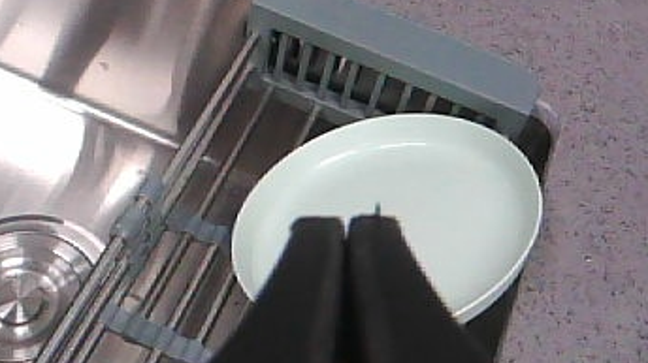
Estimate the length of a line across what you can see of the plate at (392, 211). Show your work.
Physical size ≈ 18.0 cm
Edge pixels: (249, 196), (538, 227)
Apparent size = sqrt((538 - 249)^2 + (227 - 196)^2) = 291 px
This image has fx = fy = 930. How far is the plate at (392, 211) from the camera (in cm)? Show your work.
Depth = focal length * physical size / apparent size = 930 * 18.0 / 291 = 57.5 cm
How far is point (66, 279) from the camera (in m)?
0.67
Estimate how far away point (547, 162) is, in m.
0.56
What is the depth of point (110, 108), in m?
0.74
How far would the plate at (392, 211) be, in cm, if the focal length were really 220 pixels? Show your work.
Depth = focal length * physical size / apparent size = 220 * 18.0 / 291 = 13.6 cm
